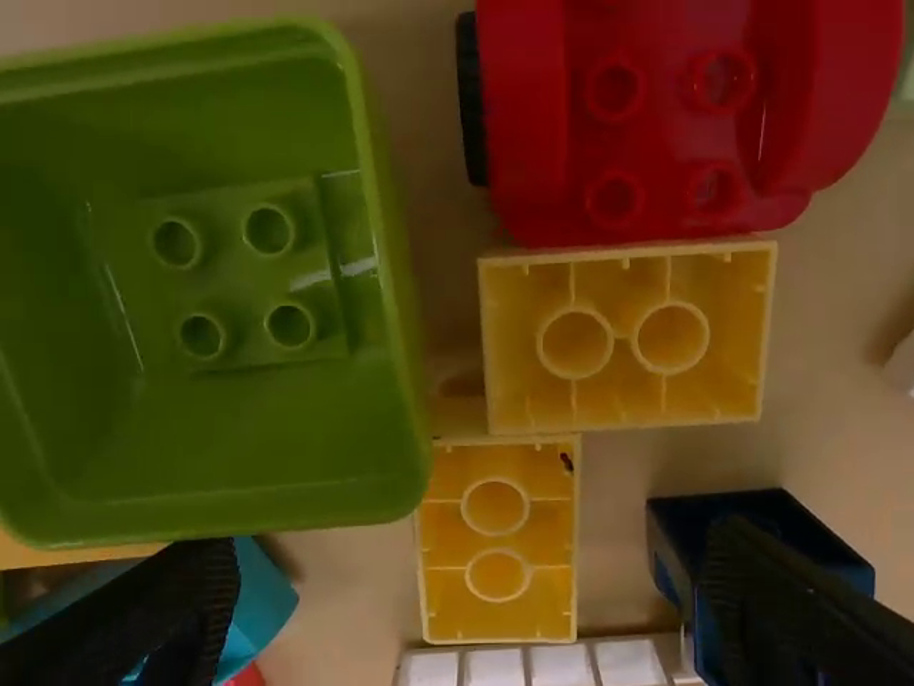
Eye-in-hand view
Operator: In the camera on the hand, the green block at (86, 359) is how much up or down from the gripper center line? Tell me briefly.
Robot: Estimate: 2.8 cm up.
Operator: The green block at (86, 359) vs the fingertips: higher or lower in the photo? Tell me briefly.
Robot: The green block at (86, 359) is higher in the photo.
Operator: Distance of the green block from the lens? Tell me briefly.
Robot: About 9.8 cm.
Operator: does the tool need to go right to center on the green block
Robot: No
